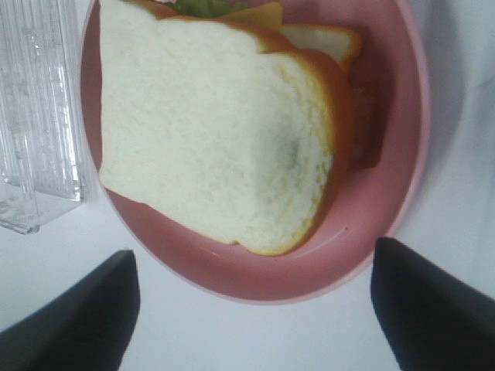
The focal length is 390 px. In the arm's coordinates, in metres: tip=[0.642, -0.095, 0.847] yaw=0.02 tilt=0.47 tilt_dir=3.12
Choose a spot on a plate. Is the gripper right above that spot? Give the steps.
Plate: at (368, 209)
Where the gripper would land: (299, 209)
Error right in the picture: about 0.023 m
Error up in the picture: about -0.013 m
Picture right, in the arm's axes = (cos(yaw), sin(yaw)) = (cos(0.02), sin(0.02)) = (1.000, 0.020)
Picture up, in the arm's axes = (-sin(yaw), cos(yaw)) = (-0.020, 1.000)
Move = error right * picture right + error up * picture up = 0.023 * (1.000, 0.020) + (-0.013) * (-0.020, 1.000) = (0.023, -0.013) m
Target = tip + move = (0.642, -0.095) + (0.023, -0.013) = (0.665, -0.108) m
Distance to move = sqrt(0.023^2 + (-0.013)^2) = 0.026 m
Lined up (within 0.02 m)? 0.026 >= 0.02, so no
